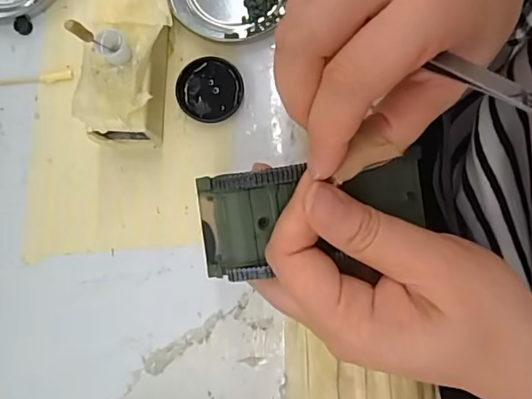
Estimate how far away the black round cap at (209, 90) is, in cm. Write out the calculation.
Opposite edges: (175, 90), (244, 90)
True size ~ 3.8 cm
Size in pixels = 244 - 175 = 69 px
Focal length ~ 500 px
Distance = focal length * true size / size in pixels = 500 * 3.8 / 69 = 27.5 cm
